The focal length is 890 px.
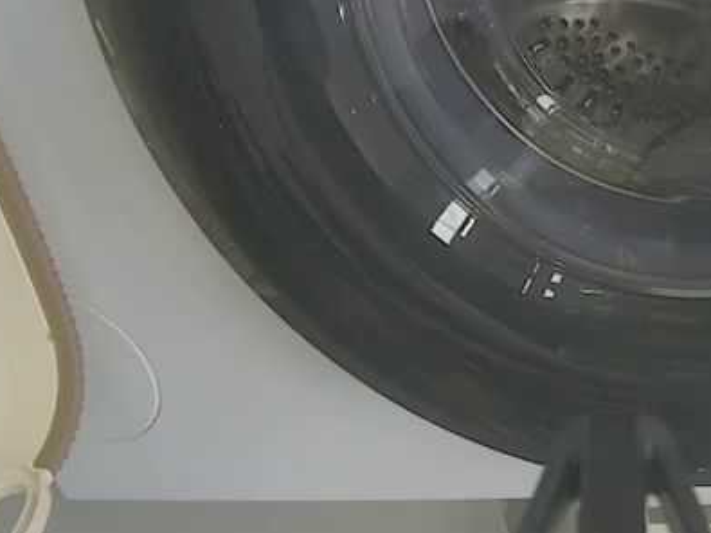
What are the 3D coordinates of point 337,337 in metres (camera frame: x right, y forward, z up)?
(-0.007, 0.415, -0.033)

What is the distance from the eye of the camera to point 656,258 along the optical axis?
387 mm

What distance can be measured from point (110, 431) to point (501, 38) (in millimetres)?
337

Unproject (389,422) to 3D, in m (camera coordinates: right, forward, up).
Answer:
(0.020, 0.502, -0.087)

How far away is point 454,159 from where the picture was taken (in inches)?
15.96

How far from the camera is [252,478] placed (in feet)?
1.833

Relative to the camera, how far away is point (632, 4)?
36.1cm

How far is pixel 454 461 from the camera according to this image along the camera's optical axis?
19.80 inches

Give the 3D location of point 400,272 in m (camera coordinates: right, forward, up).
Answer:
(0.020, 0.399, -0.003)

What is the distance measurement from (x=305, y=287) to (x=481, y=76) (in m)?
0.122

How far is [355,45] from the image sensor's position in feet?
1.249

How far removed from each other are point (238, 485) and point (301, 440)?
0.061 m

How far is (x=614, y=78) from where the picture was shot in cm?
37.7

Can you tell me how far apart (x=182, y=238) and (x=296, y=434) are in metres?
0.130

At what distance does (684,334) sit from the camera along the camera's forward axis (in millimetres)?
374

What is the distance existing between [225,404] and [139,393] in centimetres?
5.1

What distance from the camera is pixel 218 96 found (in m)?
0.378

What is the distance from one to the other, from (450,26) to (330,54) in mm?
56
